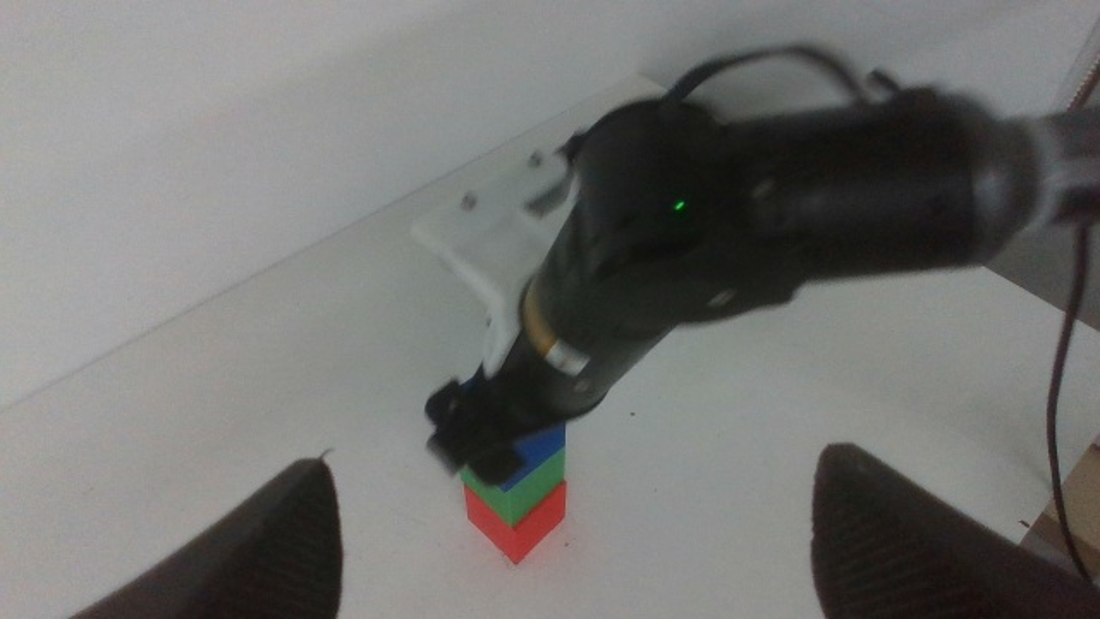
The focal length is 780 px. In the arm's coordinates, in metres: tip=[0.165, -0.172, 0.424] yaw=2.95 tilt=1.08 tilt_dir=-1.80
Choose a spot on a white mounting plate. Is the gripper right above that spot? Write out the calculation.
White mounting plate: at (490, 224)
Going straight down, the gripper lands: below the image
Offset right in the image ≈ -0.023 m
Offset up in the image ≈ 0.201 m
Image right, in the arm's axes = (cos(yaw), sin(yaw)) = (cos(2.95), sin(2.95)) = (-0.982, 0.190)
Image up, in the arm's axes = (-sin(yaw), cos(yaw)) = (-0.190, -0.982)
Move = offset right × image right + offset up × image up = -0.023 × (-0.982, 0.190) + 0.201 × (-0.190, -0.982) = (-0.016, -0.202) m
New position = tip + move = (0.165, -0.172) + (-0.016, -0.202) = (0.149, -0.374) m
Length of the move = √((-0.016)² + (-0.202)²) = 0.203 m
Lined up (within 0.02 m)? 0.203 ≥ 0.02, so no
